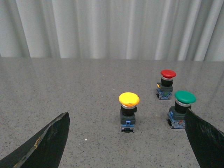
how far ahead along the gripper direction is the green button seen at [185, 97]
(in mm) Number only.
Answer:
143
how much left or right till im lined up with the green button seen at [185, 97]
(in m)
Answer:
right by 0.133
